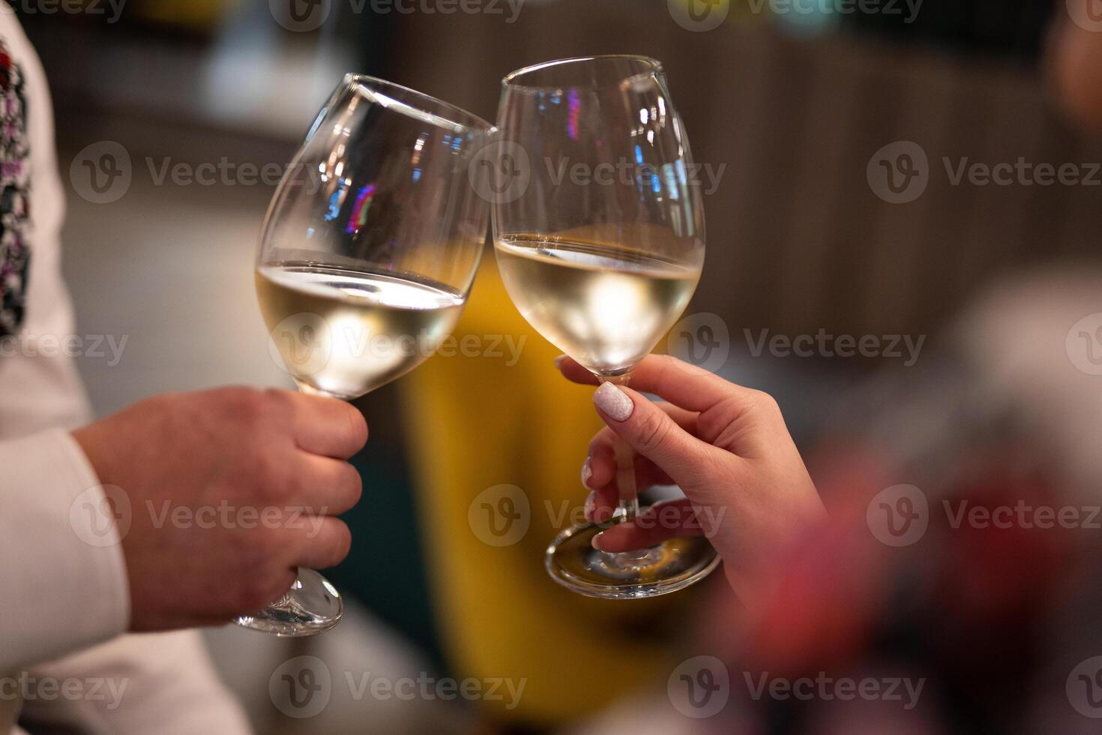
width of the wine glass seen at column 365, row 263 - 8 centimetres
the wine glass seen at column 365, row 263 maximum length - 22 centimetres
